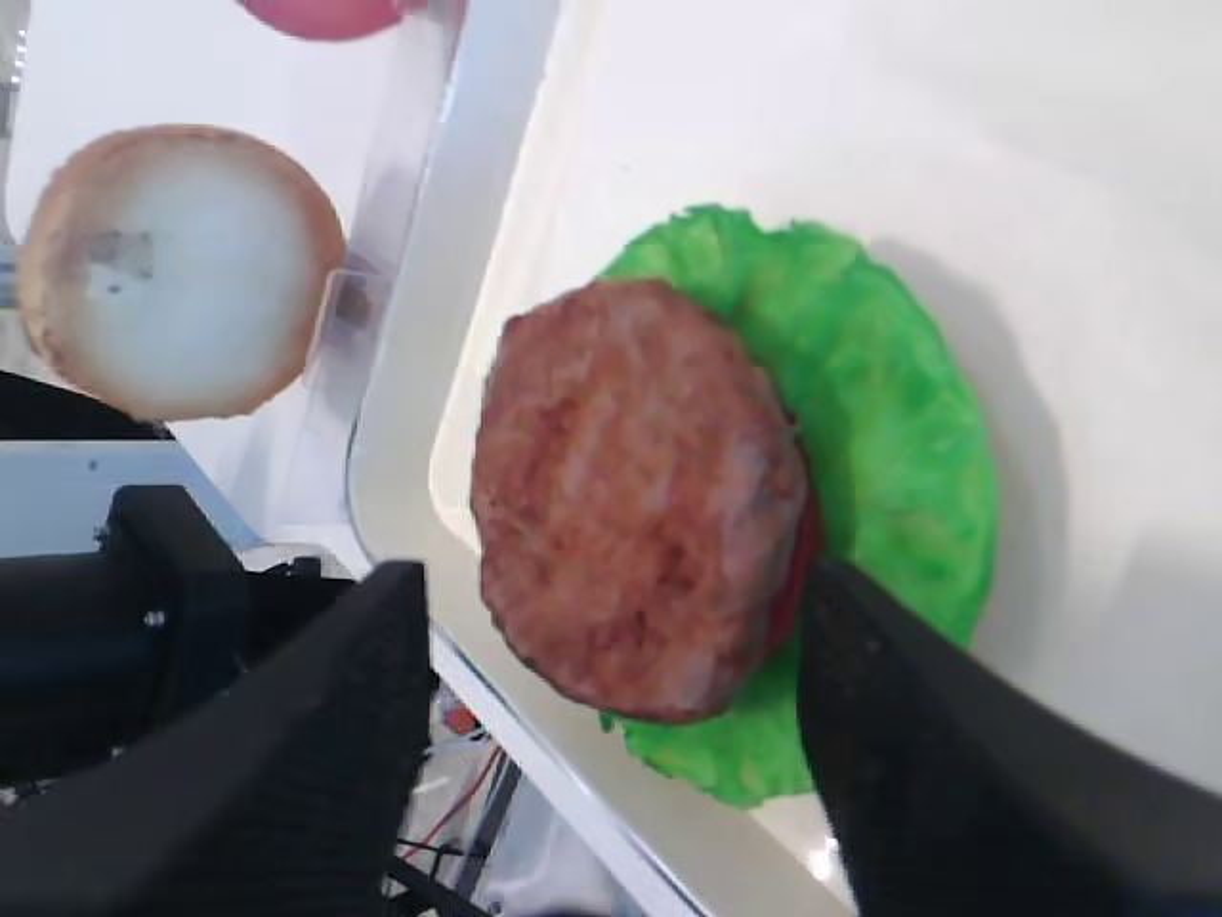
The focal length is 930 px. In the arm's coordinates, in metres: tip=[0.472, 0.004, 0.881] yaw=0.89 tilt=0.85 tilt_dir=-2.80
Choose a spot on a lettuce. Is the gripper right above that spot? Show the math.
Lettuce: pixel (898, 423)
Going straight down, the gripper lands at: (926, 563)
Error right in the picture ~ 0.006 m, after correcting for the viewing angle (in raw pixels, the point is left of the landing spot)
Error up in the picture ~ 0.028 m
Picture right, in the arm's axes = (cos(yaw), sin(yaw)) = (cos(0.89), sin(0.89)) = (0.629, 0.777)
Picture up, in the arm's axes = (-sin(yaw), cos(yaw)) = (-0.777, 0.629)
Move = error right * picture right + error up * picture up = 0.006 * (0.629, 0.777) + 0.028 * (-0.777, 0.629) = (-0.018, 0.022) m
New position = tip + move = (0.472, 0.004) + (-0.018, 0.022) = (0.454, 0.026) m
Distance to move = sqrt((-0.018)**2 + 0.022**2) = 0.028 m
Lined up (within 0.02 m)? 0.028 >= 0.02, so no
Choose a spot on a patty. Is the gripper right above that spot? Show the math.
Patty: pixel (640, 497)
Going straight down, the gripper lands at: (926, 563)
Error right in the picture ~ -0.036 m
Error up in the picture ~ 0.013 m
Picture right, in the arm's axes = (cos(yaw), sin(yaw)) = (cos(0.89), sin(0.89)) = (0.629, 0.777)
Picture up, in the arm's axes = (-sin(yaw), cos(yaw)) = (-0.777, 0.629)
Move = error right * picture right + error up * picture up = -0.036 * (0.629, 0.777) + 0.013 * (-0.777, 0.629) = (-0.033, -0.020) m
New position = tip + move = (0.472, 0.004) + (-0.033, -0.020) = (0.439, -0.016) m
Distance to move = sqrt((-0.033)**2 + (-0.020)**2) = 0.039 m
Lined up (within 0.02 m)? 0.039 >= 0.02, so no
